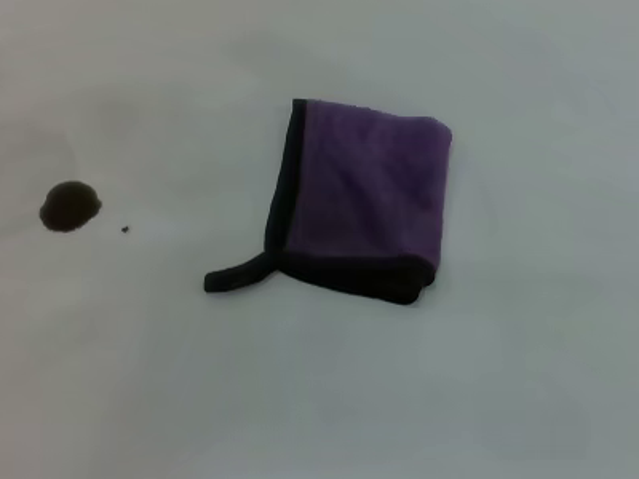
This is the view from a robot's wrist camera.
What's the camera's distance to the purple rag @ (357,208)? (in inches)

In this image, the depth of the purple rag @ (357,208) is roughly 22.5 in.

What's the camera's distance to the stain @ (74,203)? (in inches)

In this image, the depth of the stain @ (74,203) is roughly 23.0 in.

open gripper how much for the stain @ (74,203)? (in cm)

The breadth of the stain @ (74,203) is about 3.4 cm.

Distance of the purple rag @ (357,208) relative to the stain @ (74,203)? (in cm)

Straight-line distance, the stain @ (74,203) to the purple rag @ (357,208): 17.0 cm.

